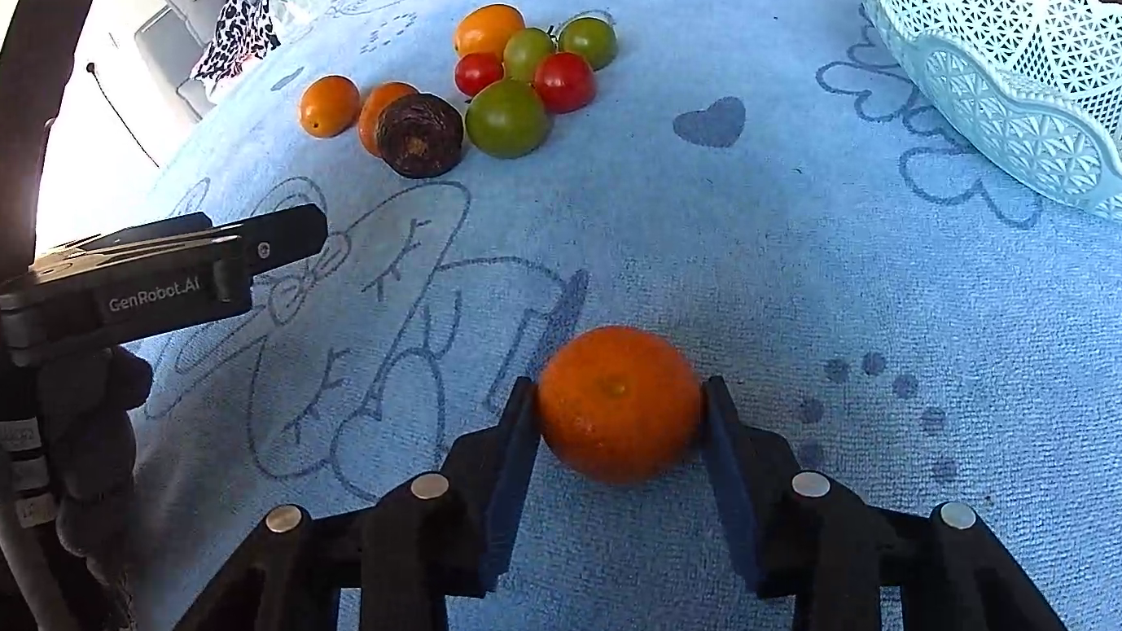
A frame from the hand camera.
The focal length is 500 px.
**Question:** If a person looks straight into the lens, is the dark purple-brown wrinkled fruit near (419, 131) on their right side relative to the orange near (619, 392)?
**Answer:** Yes

**Question:** From the camera's view, to catch the dark purple-brown wrinkled fruit near (419, 131) before it topples sideways into the orange near (619, 392), put the support on its left or right side?
**Answer:** Right

**Question:** Cutting away the image from the top down, is the orange near (619, 392) gone before the large green tomato near (506, 116)?
**Answer:** No

